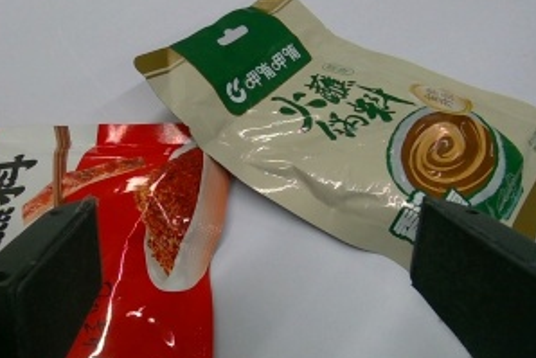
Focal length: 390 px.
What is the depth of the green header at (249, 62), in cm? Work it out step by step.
Real span ≈ 4.7 cm
Opposite edges: (218, 22), (272, 91)
Span in the image = √((272 - 218)² + (91 - 22)²) = 88 px
Distance = focal length × real span / span in the image = 390 × 4.7 / 88 = 20.8 cm
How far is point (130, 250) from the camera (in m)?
0.137
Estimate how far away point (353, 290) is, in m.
0.146
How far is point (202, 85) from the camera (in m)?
0.181
